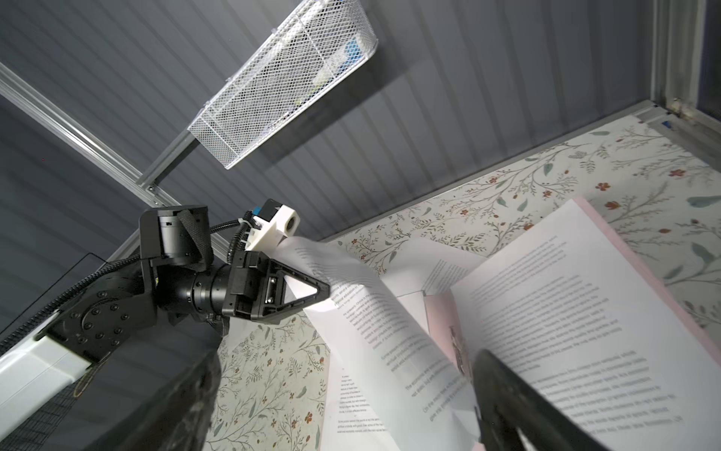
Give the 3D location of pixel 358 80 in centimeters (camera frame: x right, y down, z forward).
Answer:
(1.9, -27.3, 52.6)

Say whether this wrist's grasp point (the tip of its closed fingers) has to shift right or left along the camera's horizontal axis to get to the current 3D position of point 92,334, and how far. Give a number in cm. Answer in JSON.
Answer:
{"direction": "left", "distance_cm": 24.7}

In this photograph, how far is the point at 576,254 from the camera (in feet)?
0.920

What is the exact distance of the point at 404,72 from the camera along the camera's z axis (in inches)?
19.77

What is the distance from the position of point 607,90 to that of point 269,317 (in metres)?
0.684

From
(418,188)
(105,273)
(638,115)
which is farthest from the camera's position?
(418,188)

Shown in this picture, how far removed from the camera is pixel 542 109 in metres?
0.507

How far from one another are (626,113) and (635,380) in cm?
46.7

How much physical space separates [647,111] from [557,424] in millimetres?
642

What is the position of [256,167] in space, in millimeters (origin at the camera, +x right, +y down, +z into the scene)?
(-261, -140, 715)

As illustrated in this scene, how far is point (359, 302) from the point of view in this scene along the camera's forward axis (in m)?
0.290

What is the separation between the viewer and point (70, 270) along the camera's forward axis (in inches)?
24.60

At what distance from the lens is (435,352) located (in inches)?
10.52

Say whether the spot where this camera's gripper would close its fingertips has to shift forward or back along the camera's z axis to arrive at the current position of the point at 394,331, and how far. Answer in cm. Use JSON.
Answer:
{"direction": "forward", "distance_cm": 17.8}

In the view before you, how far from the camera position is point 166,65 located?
55.7cm

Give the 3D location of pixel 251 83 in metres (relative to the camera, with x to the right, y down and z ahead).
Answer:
(-0.170, -0.223, 0.441)

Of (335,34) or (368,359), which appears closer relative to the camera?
(368,359)

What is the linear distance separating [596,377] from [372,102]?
52.5 cm

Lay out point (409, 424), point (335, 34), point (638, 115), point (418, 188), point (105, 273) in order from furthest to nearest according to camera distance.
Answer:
1. point (418, 188)
2. point (638, 115)
3. point (335, 34)
4. point (105, 273)
5. point (409, 424)

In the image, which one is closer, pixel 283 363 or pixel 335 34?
pixel 335 34

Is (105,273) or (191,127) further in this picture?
(191,127)

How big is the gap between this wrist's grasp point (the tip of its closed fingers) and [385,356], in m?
0.186

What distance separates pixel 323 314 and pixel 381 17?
1.562ft

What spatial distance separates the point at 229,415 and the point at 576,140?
36.23 inches

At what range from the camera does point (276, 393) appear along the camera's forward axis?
54.3 centimetres

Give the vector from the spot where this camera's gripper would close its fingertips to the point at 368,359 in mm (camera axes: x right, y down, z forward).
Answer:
(22, 84, 166)

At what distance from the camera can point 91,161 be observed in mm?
724
